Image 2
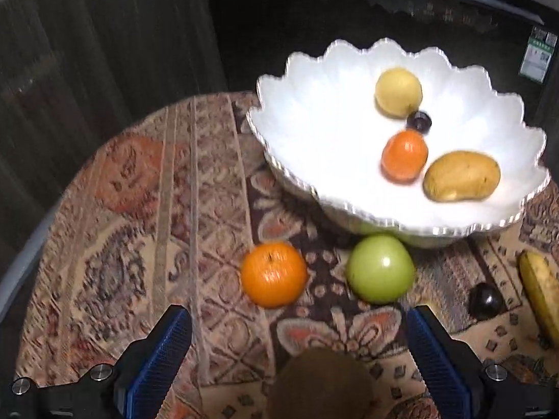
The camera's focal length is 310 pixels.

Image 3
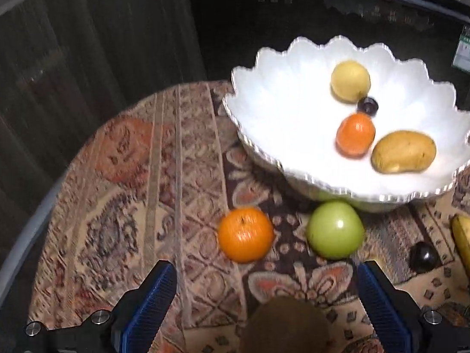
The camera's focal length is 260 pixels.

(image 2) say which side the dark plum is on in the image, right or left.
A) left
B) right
B)
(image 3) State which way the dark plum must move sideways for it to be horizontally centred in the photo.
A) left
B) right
A)
